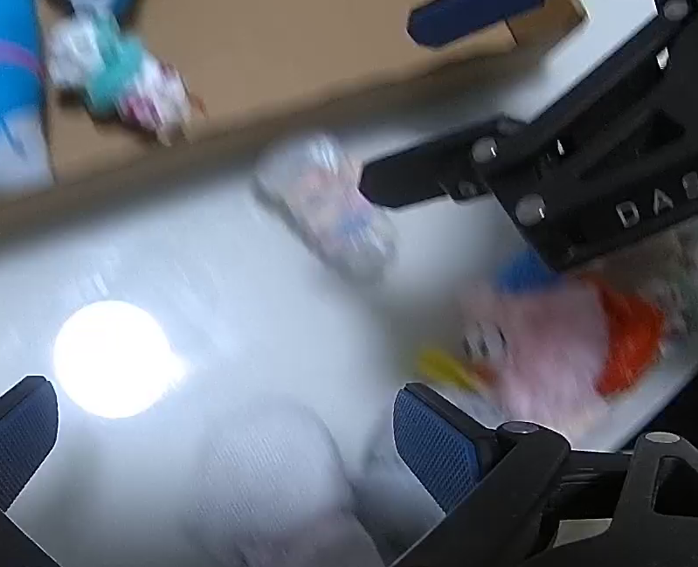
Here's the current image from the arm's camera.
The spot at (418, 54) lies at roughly 11.6 inches from the camera.
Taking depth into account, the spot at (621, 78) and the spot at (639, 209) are 1.2 inches apart.
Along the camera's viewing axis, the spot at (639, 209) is 5.3 inches out.
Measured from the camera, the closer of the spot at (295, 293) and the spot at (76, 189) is the spot at (76, 189).
